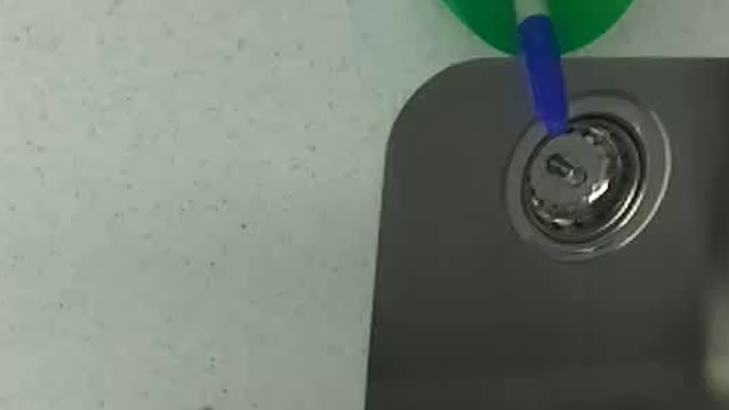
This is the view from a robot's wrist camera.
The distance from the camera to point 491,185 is 55.7 centimetres.
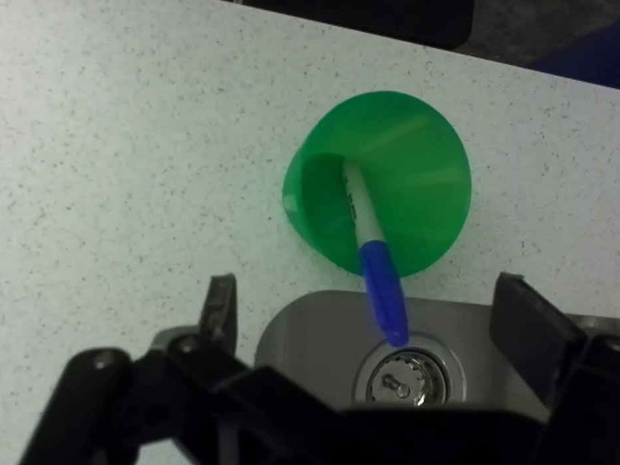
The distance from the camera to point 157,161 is 25.1 centimetres.
